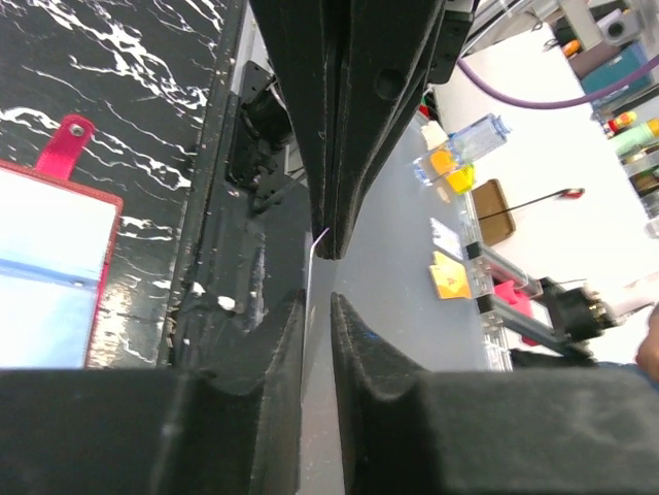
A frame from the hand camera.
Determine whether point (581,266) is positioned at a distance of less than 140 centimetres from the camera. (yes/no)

no

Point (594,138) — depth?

225.1 centimetres

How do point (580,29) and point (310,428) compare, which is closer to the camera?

point (310,428)

